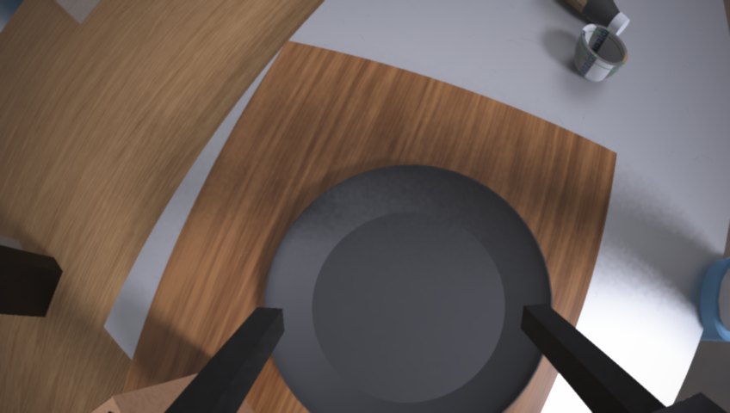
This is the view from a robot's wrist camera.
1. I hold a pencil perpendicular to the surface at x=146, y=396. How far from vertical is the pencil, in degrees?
90°
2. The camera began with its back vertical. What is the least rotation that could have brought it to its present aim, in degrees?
74°
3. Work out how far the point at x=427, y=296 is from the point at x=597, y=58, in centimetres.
28.0 cm
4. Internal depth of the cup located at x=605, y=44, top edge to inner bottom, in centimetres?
3.4 cm
